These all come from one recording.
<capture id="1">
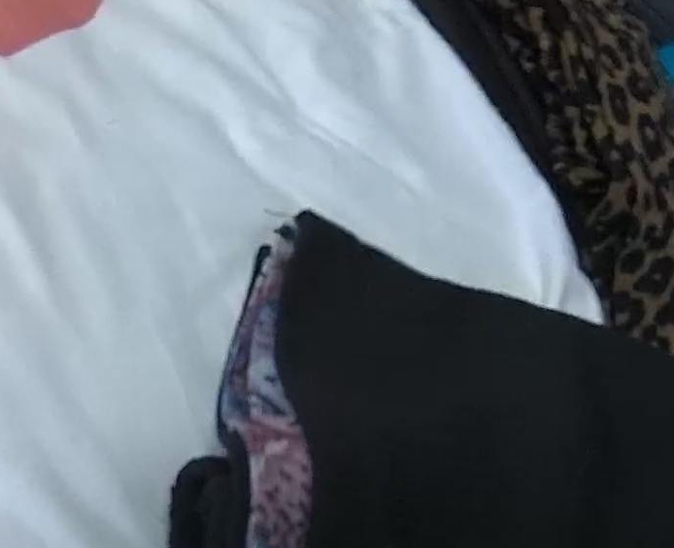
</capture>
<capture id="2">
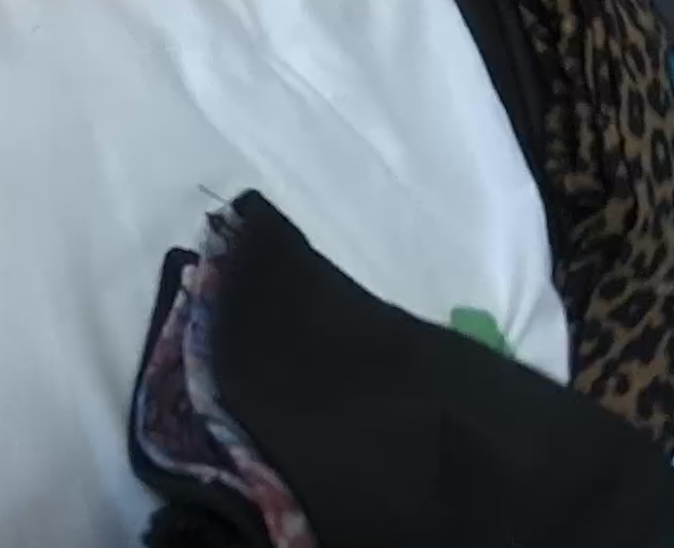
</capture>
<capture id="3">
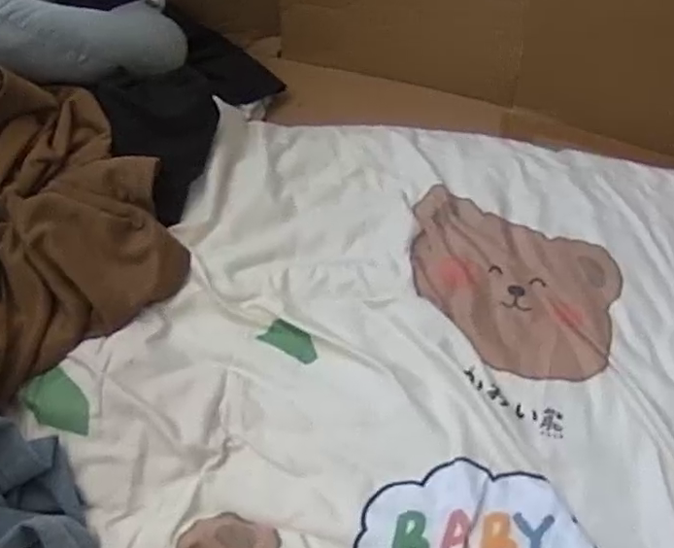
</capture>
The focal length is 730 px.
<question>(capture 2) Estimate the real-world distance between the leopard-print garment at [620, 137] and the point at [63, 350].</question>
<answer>~22.9 centimetres</answer>
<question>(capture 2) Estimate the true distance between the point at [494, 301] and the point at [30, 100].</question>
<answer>~17.1 centimetres</answer>
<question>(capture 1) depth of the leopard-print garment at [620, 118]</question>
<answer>~32.1 centimetres</answer>
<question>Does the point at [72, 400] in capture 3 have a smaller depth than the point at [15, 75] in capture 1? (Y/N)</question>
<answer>N</answer>
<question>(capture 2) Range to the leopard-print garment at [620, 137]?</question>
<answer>~27.4 centimetres</answer>
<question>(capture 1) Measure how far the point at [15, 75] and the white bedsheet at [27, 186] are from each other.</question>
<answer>~4.6 centimetres</answer>
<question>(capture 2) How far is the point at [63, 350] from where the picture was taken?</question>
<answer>~13.4 centimetres</answer>
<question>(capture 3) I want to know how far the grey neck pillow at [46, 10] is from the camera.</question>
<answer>~60.8 centimetres</answer>
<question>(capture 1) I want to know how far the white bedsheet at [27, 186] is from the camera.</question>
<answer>~18.8 centimetres</answer>
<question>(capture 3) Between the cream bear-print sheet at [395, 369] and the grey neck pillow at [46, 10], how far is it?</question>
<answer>~45.6 centimetres</answer>
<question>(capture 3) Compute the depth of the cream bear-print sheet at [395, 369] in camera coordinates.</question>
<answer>~57.7 centimetres</answer>
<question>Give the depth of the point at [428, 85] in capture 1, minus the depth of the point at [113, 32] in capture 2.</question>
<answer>15.9 centimetres</answer>
